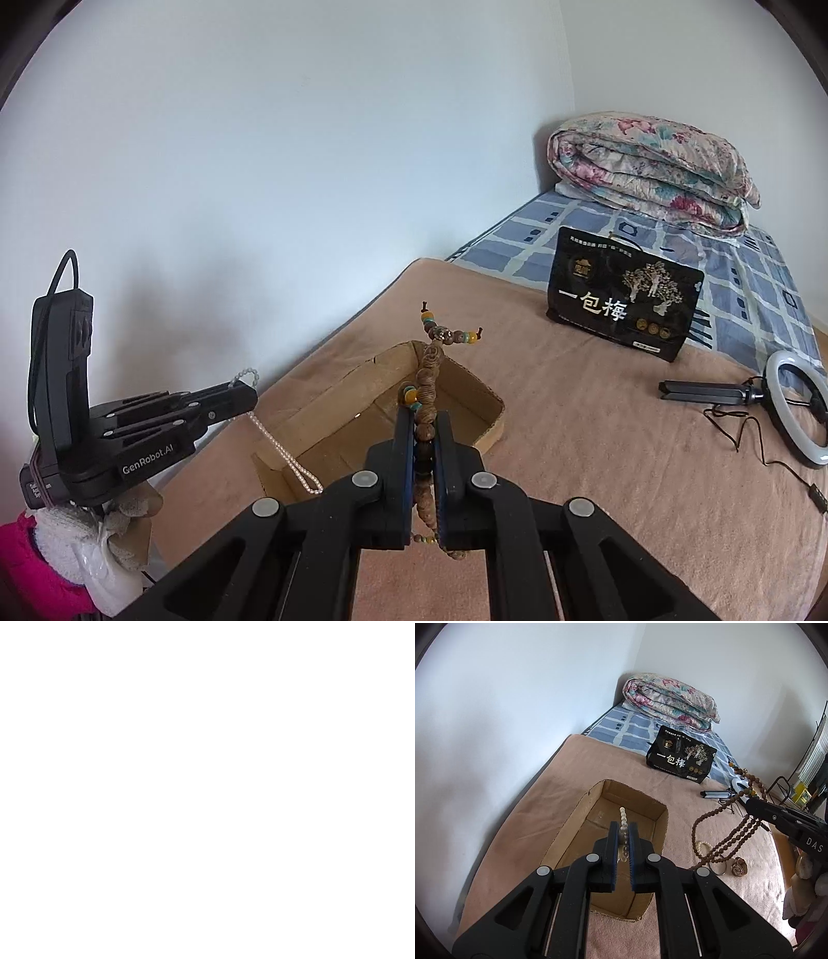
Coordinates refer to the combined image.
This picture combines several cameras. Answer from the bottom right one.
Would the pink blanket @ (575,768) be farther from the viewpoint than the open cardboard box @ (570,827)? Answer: Yes.
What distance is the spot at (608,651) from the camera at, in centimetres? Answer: ~51.7 cm.
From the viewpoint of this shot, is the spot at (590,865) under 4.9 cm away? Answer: No.
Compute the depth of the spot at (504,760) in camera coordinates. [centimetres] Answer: ~26.2 cm.
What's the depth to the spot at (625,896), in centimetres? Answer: ~24.0 cm.
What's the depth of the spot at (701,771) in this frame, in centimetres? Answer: ~53.5 cm.
